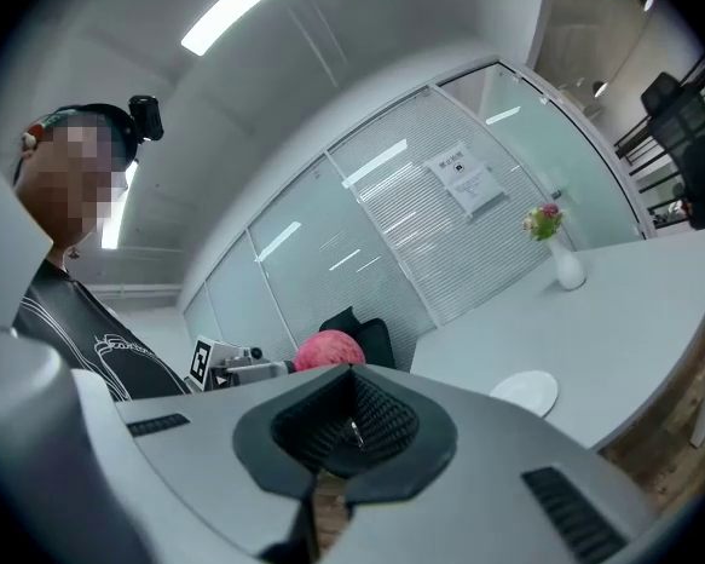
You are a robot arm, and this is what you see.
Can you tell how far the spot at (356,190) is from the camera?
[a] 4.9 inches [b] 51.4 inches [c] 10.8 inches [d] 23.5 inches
[b] 51.4 inches
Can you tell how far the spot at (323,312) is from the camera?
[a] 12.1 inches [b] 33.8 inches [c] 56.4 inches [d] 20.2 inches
[c] 56.4 inches
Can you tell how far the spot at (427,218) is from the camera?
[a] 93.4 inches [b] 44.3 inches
[b] 44.3 inches
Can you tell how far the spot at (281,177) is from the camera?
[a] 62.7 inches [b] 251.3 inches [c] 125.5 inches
[a] 62.7 inches
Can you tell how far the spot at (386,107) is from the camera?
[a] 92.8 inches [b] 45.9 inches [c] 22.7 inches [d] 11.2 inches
[b] 45.9 inches
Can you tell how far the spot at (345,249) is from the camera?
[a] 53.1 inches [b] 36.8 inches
[a] 53.1 inches
